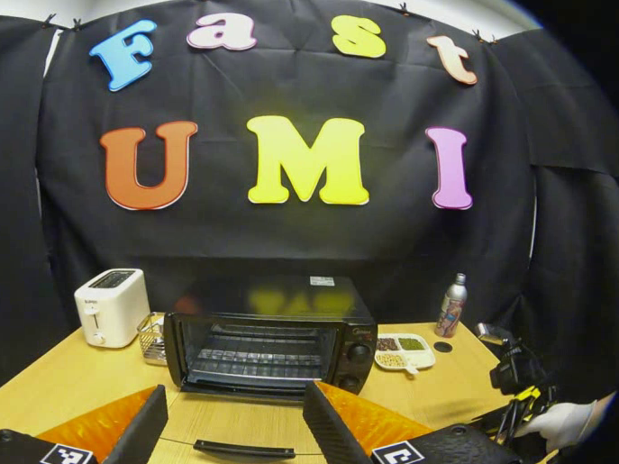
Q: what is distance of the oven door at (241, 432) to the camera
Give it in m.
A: It's 0.316 metres away.
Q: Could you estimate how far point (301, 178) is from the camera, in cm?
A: Point (301, 178) sits about 74.7 centimetres away.
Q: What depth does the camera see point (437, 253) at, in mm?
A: I'd say 814 millimetres.
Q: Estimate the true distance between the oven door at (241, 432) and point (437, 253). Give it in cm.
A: Best guess: 73.9 centimetres.
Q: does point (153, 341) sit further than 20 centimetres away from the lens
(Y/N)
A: Y
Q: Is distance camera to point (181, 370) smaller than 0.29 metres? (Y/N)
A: N
